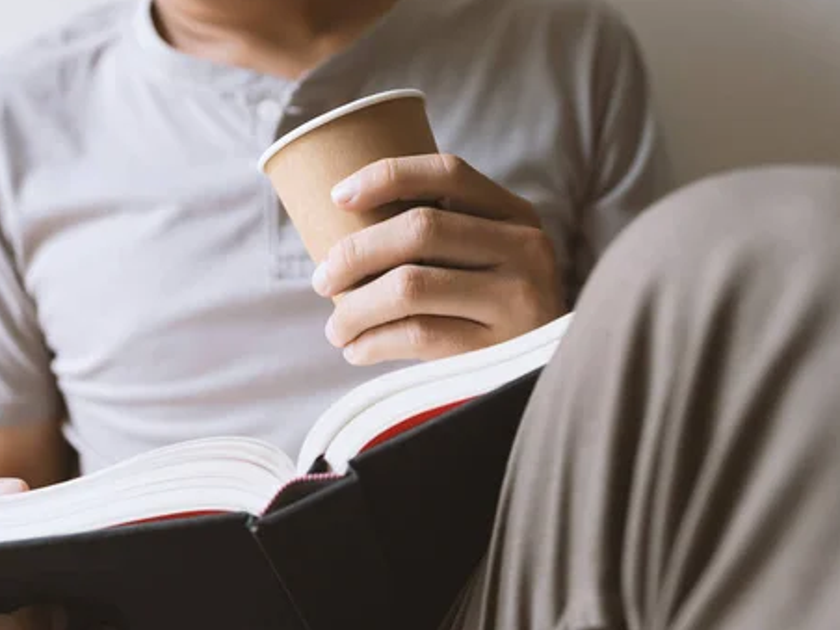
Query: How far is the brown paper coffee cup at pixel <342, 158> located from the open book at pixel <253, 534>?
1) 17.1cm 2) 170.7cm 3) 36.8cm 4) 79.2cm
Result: 1
